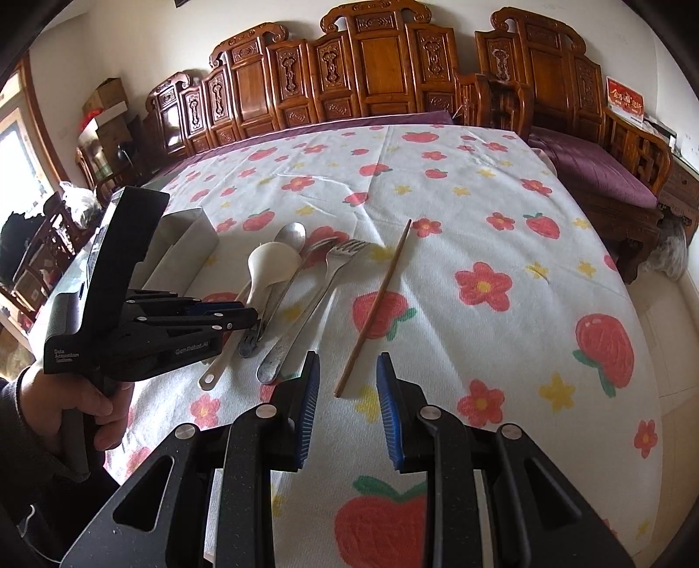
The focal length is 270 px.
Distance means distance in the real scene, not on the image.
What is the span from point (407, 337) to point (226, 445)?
0.161 metres

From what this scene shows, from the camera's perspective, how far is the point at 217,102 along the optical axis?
3.732ft

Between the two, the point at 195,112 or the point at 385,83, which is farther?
the point at 195,112

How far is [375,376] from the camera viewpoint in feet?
0.615

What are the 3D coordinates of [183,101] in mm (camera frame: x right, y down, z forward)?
(-1059, -1244, 1146)

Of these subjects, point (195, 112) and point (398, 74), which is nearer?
point (398, 74)

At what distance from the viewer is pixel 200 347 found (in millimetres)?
145

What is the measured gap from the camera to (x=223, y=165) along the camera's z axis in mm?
602

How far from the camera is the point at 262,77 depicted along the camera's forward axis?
3.326 feet

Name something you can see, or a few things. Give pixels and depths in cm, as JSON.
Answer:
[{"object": "brown chopstick", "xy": [378, 300], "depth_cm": 22.8}]

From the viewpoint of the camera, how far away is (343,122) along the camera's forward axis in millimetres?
1027

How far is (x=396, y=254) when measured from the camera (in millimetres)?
260

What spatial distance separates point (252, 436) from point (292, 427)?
0.042 feet

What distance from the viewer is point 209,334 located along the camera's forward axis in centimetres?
15.0

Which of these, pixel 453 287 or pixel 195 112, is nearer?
pixel 453 287

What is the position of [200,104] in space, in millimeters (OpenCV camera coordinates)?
(-900, -1163, 1152)

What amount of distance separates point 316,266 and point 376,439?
6.93 inches

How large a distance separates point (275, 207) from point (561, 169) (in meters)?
0.770
